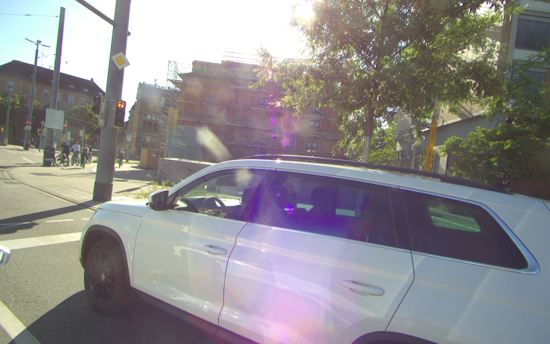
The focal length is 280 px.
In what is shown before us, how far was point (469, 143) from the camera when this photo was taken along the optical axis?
821 inches

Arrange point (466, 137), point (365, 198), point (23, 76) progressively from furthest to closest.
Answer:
point (23, 76) → point (466, 137) → point (365, 198)

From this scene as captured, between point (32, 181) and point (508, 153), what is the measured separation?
25.6 metres

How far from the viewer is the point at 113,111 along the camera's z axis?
8.88 metres

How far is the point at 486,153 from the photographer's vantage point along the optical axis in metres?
19.1

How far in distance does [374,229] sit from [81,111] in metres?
83.0

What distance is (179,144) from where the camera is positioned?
24.5 meters

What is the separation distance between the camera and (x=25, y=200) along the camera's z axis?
26.0 ft

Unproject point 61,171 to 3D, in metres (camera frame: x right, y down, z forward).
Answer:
(-12.70, -0.44, 16.71)

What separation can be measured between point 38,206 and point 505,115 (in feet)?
32.4

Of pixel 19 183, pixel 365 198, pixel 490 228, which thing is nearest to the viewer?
pixel 490 228

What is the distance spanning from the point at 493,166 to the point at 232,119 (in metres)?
25.0

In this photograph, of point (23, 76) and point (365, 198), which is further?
point (23, 76)

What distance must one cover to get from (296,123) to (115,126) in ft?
84.7

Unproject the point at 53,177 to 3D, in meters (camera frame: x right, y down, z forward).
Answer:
(-11.11, -0.12, 14.13)

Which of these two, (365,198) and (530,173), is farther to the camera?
(530,173)

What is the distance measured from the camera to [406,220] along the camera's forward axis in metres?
1.65

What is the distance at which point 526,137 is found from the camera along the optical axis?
17.7m

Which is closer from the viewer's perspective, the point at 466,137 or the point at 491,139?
the point at 491,139

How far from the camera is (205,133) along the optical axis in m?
24.5

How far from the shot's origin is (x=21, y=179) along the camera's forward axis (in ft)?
39.8

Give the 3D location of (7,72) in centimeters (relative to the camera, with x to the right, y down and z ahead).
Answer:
(-6331, -2430, 6658)

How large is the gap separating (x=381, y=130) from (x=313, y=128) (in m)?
28.4
